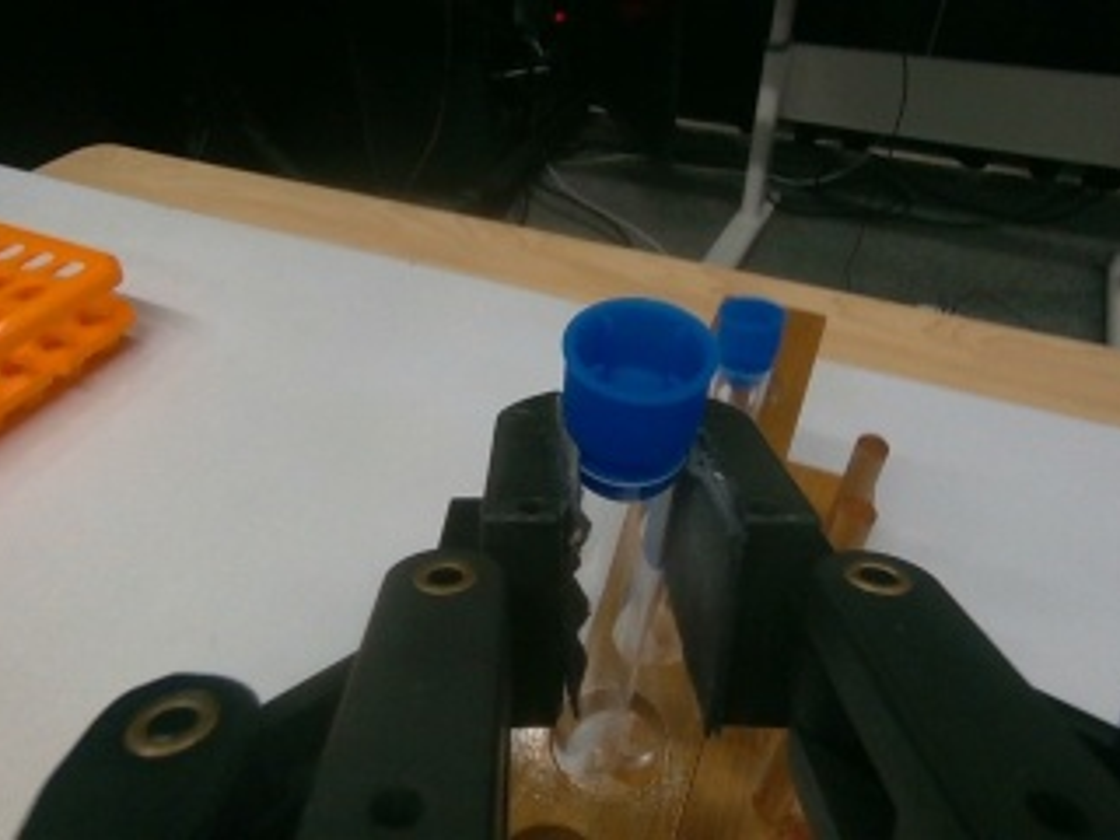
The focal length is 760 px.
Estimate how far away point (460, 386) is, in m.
0.365
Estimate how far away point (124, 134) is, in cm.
144.0
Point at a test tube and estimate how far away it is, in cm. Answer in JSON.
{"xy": [638, 344], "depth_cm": 7.3}
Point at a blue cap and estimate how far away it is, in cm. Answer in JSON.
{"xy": [750, 316], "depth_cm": 18.5}
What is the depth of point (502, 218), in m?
1.820
